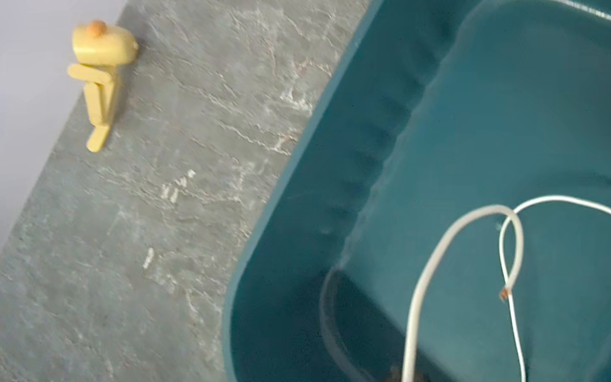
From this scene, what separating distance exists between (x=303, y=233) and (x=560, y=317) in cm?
12.8

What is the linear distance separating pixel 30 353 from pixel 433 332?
0.367 metres

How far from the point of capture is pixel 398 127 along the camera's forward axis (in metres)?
0.229

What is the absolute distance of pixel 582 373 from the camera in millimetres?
172

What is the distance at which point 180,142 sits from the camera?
35.0 cm

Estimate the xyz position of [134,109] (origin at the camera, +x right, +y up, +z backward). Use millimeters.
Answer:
(-134, 65, -388)

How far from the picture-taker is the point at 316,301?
0.249 metres

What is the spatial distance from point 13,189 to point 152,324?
9.76 inches

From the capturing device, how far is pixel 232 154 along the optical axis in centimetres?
31.8

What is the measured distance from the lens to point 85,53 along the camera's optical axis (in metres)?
0.371

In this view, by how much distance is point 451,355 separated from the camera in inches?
8.28

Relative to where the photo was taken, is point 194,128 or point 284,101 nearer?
point 284,101

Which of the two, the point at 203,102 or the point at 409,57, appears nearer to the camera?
the point at 409,57

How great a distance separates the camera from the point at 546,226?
0.609ft

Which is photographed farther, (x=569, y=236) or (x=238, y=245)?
(x=238, y=245)

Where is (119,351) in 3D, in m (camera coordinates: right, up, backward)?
(-0.131, -0.109, -0.368)

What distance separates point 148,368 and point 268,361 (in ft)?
0.525
